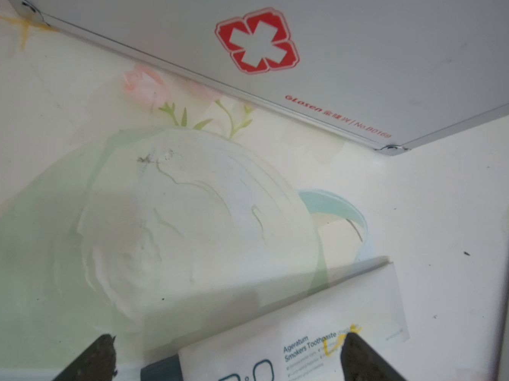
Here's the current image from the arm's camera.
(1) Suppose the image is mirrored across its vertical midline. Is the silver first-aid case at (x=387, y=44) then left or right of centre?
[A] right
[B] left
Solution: [B]
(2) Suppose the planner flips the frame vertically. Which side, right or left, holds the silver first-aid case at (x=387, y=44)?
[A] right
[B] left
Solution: [A]
